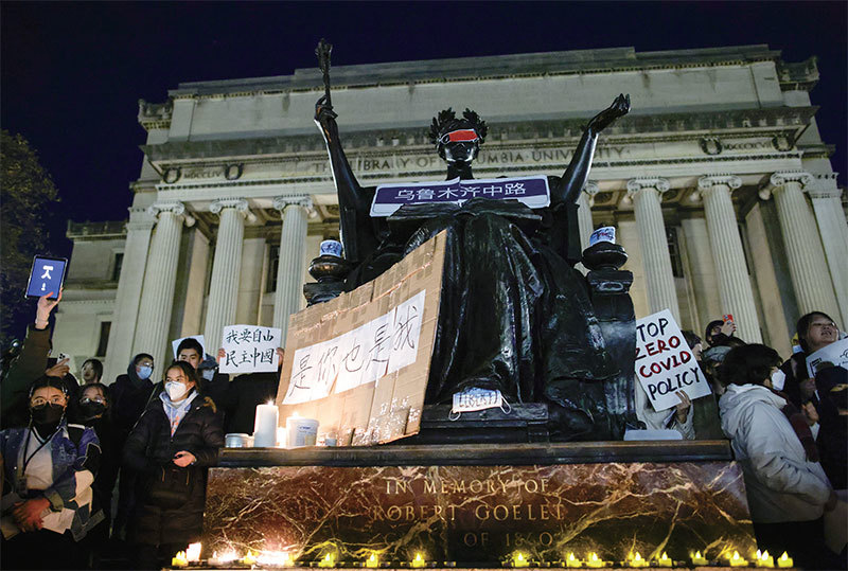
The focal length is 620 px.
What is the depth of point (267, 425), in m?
3.44
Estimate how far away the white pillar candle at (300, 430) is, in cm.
330.3
